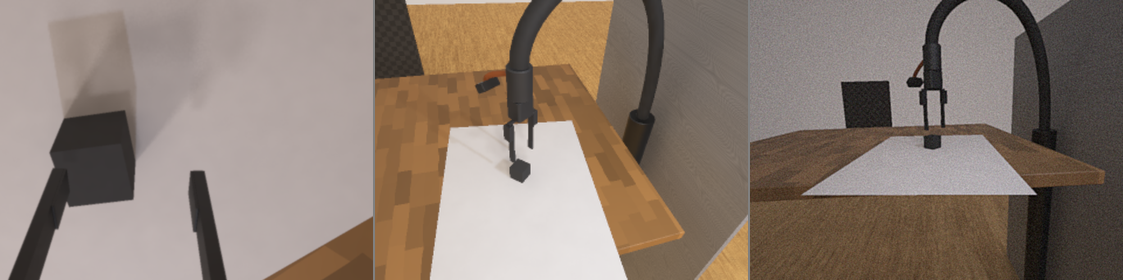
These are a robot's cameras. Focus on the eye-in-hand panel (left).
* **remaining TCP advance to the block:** 2 cm
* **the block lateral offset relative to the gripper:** Left: 2 cm
